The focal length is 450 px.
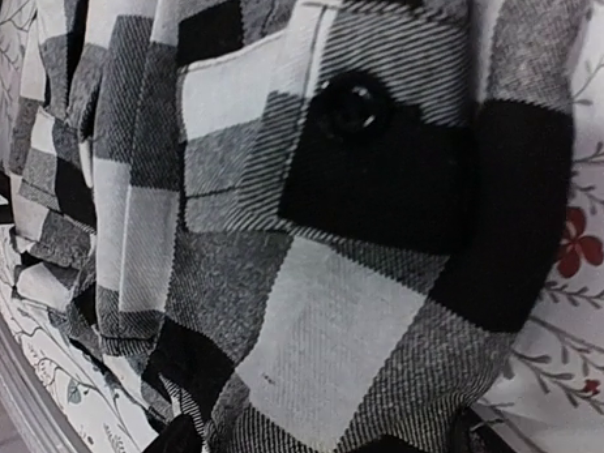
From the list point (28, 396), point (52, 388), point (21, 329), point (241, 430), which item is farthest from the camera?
point (28, 396)

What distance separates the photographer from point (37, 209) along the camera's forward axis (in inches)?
7.15

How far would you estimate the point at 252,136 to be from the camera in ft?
0.283

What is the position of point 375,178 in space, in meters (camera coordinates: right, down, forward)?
(0.012, -0.008, 0.072)

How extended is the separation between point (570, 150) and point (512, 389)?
0.054m

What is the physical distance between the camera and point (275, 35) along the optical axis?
0.278ft

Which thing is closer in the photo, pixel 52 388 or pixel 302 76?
pixel 302 76

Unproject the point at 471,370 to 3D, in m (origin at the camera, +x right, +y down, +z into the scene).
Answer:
(0.031, 0.026, 0.074)

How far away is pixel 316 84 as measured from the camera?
72 mm

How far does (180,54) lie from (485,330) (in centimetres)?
9.4

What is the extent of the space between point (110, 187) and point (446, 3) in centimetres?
9.4

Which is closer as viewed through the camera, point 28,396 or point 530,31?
point 530,31

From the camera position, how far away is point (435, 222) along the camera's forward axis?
0.070 metres

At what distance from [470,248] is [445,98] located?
0.025 metres

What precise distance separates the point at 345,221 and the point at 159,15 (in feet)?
0.247

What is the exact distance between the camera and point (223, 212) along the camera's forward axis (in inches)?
3.52

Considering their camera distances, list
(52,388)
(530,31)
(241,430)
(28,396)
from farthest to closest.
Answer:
(28,396), (52,388), (241,430), (530,31)

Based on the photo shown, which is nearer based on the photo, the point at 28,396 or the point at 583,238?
the point at 583,238

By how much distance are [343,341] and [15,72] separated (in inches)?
10.73

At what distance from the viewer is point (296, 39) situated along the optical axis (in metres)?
0.073

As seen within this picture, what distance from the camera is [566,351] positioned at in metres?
0.079

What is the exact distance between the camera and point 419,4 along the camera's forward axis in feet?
0.205

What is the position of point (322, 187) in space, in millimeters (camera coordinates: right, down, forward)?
(4, -7, 75)
